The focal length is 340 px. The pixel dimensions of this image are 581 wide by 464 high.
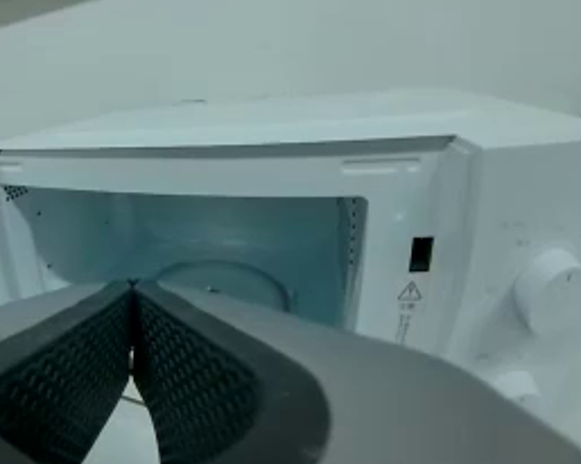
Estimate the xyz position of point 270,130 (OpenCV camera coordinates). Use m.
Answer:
(-0.009, -0.056, 0.193)

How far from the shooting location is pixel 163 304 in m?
0.10

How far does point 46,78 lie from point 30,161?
96.4 centimetres

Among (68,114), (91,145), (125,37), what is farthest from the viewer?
(68,114)

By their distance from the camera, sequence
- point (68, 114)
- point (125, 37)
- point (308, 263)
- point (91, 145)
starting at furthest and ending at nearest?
1. point (68, 114)
2. point (125, 37)
3. point (308, 263)
4. point (91, 145)

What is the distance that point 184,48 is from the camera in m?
0.80

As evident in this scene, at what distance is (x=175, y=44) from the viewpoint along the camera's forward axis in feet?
2.61

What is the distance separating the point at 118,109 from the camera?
2.886ft

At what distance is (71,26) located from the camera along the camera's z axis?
76.0cm

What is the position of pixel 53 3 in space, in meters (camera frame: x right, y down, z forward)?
(-0.704, -0.696, 0.721)

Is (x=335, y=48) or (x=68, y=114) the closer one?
(x=335, y=48)

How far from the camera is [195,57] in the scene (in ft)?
2.67

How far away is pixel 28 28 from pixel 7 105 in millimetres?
315

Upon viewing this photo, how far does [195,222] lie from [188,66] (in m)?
0.54

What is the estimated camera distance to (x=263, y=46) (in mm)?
800

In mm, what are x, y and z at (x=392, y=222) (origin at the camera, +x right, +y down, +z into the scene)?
(57, -4, 210)

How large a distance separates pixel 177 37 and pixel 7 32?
68.7 cm

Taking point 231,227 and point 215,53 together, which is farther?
point 215,53

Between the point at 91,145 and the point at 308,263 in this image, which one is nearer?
the point at 91,145

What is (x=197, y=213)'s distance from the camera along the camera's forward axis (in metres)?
0.51

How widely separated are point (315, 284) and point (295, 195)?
0.25m

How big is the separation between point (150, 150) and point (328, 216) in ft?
1.08

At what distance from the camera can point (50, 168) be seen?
20.4 cm
